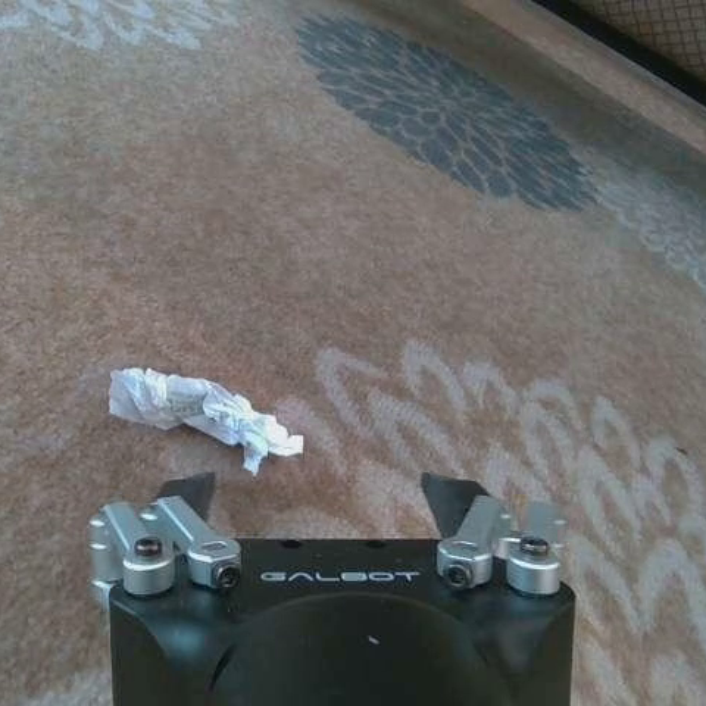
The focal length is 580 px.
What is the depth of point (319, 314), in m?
0.318
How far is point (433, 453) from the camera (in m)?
0.281
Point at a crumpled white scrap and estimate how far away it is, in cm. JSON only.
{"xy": [203, 409], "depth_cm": 23.2}
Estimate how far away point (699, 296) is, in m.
0.547
